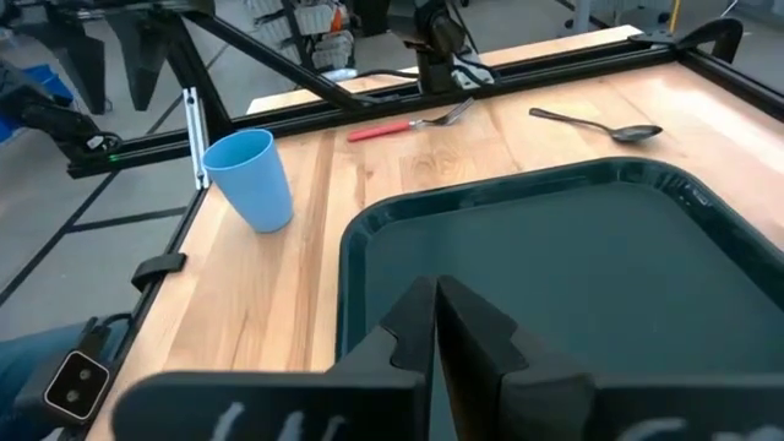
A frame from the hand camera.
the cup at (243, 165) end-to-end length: 11 cm.
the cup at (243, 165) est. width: 6 cm.
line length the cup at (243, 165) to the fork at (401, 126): 26 cm.
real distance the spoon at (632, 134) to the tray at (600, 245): 19 cm.
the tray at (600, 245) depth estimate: 35 cm.
